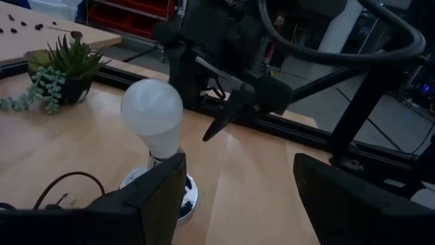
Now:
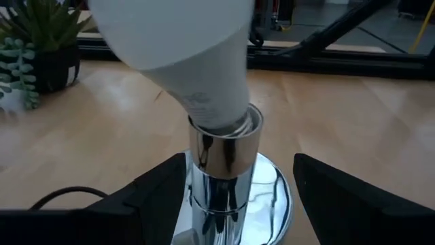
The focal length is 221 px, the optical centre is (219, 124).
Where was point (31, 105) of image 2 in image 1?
[52, 112]
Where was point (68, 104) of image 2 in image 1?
[76, 116]
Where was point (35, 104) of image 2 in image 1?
[54, 112]
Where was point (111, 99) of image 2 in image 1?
[106, 119]
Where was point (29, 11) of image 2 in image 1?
[70, 55]
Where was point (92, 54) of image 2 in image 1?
[99, 78]
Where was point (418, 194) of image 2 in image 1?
[268, 216]
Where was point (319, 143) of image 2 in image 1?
[231, 178]
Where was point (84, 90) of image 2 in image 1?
[88, 107]
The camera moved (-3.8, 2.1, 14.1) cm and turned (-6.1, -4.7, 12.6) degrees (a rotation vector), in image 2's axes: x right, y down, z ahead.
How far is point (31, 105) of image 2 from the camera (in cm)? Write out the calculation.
In image 1: (52, 112)
Lens distortion: small
Without the rotation = (52, 112) rotated by (6.1, 4.7, -12.6) degrees = (77, 123)
Parallax in x = 77 - 31 = 46 px
Pixels from centre = 77 - 219 = -142 px
Depth = (focal length × move right - pixels from centre × move ahead) / parallax = (221 × (-3.8) - (-142) × 14.1) / 46 = (-839.8 - (-2002.2)) / 46 = 1162.4 / 46 = 25.3 cm
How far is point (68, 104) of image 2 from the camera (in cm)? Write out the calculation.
In image 1: (76, 116)
Lens distortion: small
Without the rotation = (76, 116) rotated by (6.1, 4.7, -12.6) degrees = (99, 122)
Parallax in x = 99 - 68 = 31 px
Pixels from centre = 99 - 219 = -120 px
Depth = (focal length × move right - pixels from centre × move ahead) / parallax = (221 × (-3.8) - (-120) × 14.1) / 31 = (-839.8 - (-1692)) / 31 = 852.2 / 31 = 27.5 cm
